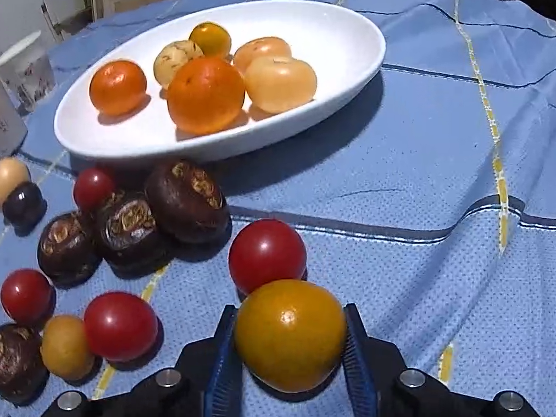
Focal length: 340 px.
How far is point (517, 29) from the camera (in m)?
0.291
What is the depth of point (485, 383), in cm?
10.3
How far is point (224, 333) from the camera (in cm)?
10.2
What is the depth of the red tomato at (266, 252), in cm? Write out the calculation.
True size ≈ 2.9 cm
Edge pixels: (228, 264), (302, 242)
Size in pixels = sqrt((302 - 228)^2 + (264 - 242)^2) = 77 px
Distance from the camera = focal length * true size / size in pixels = 340 * 2.9 / 77 = 12.8 cm
